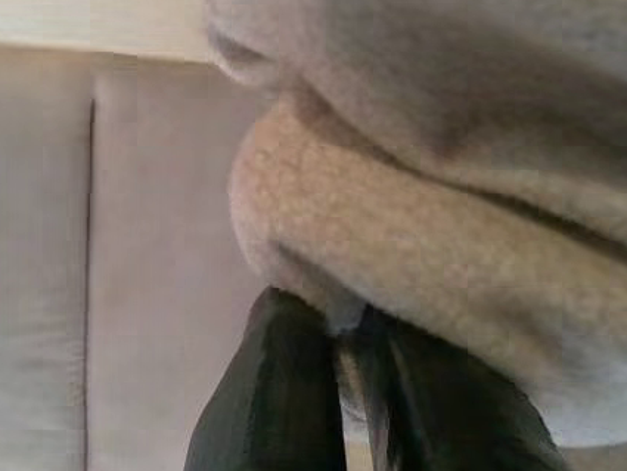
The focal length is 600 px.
distance the pillow located at (471, 203) and the surface at (77, 149)
(Unit: cm) Answer: 66.1cm.
What's the depth of the pillow located at (471, 203) in this frame in cm? Answer: 6.8cm.
What margin of depth does the surface at (96, 223) have over the surface at (465, 115) in cm? Answer: 63.5cm.
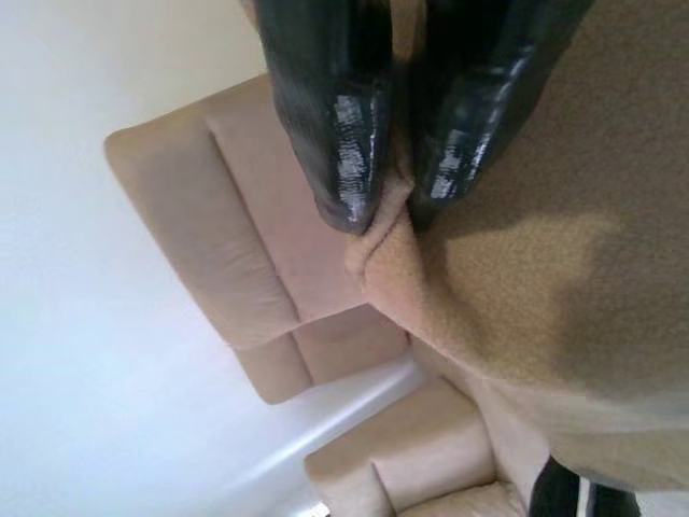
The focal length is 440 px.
distance the surface at (616, 250) and the fabric located at (392, 232)
(Unit: cm) Answer: 4.5cm.
What's the depth of the fabric located at (392, 232) in this frame in cm? Answer: 8.8cm.
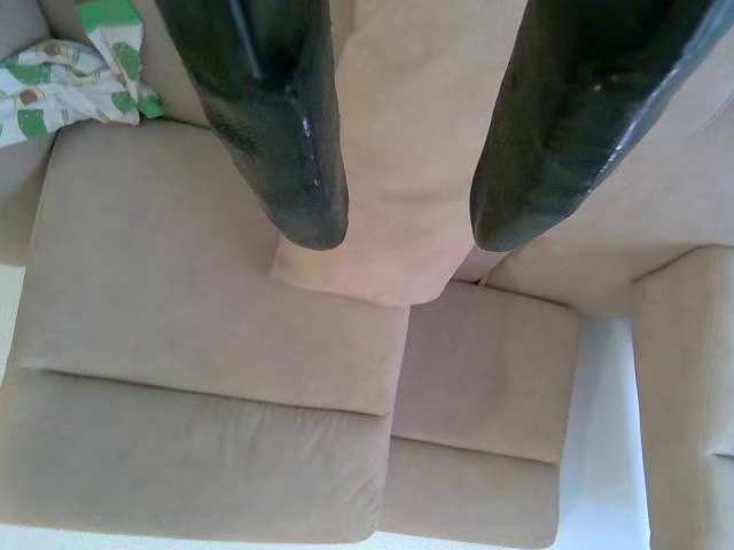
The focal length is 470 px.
distance the surface at (591, 277) and the surface at (504, 355)
(Unit: cm) Answer: 21.8cm.
What's the depth of the surface at (684, 366) in this frame in cm? Answer: 81.1cm.
